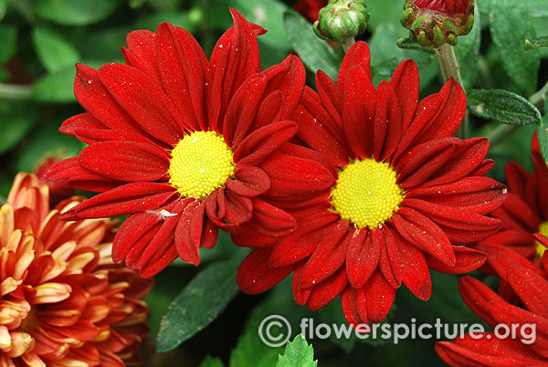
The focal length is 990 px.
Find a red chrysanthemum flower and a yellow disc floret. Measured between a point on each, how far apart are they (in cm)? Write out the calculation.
Red chrysanthemum flower: at (378, 195), depth ≈ 21.8 cm
Yellow disc floret: at (366, 193), depth ≈ 21.7 cm
Offset across the image ≈ 0.3 cm
Depth offset = 21.8 − 21.7 = 0.1 cm
Distance = √(offset across the image² + depth offset²) = √(0.3² + 0.1²) = 0.3 cm
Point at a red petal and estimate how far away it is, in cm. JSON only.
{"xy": [232, 64], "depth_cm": 20.4}
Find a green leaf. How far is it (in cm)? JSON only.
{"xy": [198, 304], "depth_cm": 24.4}
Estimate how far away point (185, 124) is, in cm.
21.8
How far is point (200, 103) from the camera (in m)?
0.213
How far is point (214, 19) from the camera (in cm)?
29.6
